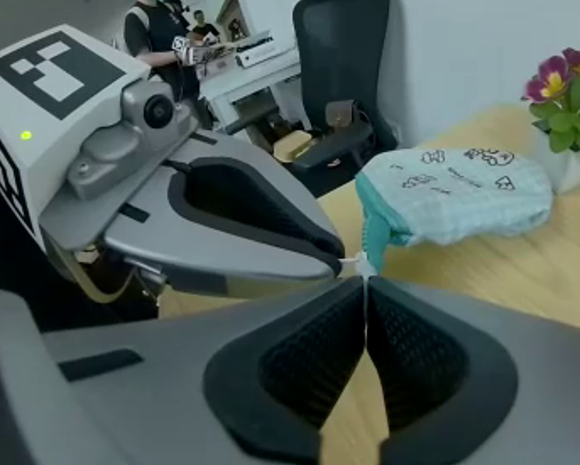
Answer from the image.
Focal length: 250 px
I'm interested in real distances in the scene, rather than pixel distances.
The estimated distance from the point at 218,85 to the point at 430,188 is 1218 mm.
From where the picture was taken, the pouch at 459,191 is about 161 mm away.
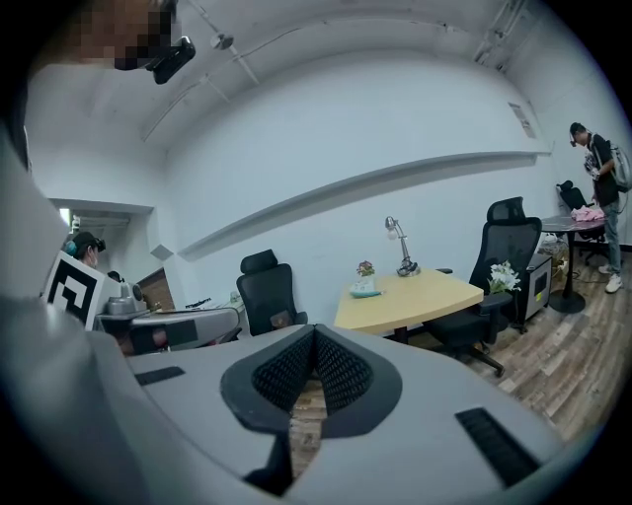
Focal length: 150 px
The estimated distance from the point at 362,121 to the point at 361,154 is 336 mm.
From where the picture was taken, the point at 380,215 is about 1170 mm away.
